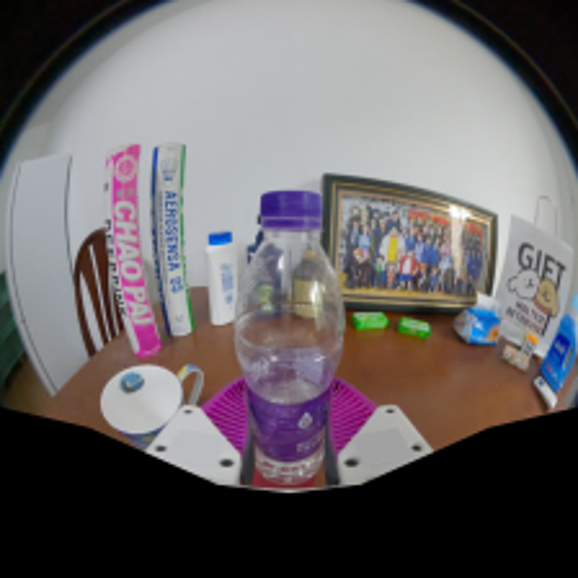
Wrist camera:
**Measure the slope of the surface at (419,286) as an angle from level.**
82°

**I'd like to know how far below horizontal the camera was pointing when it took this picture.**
22°

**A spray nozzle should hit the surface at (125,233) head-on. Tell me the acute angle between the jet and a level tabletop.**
0°

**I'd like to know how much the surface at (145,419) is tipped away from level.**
34°

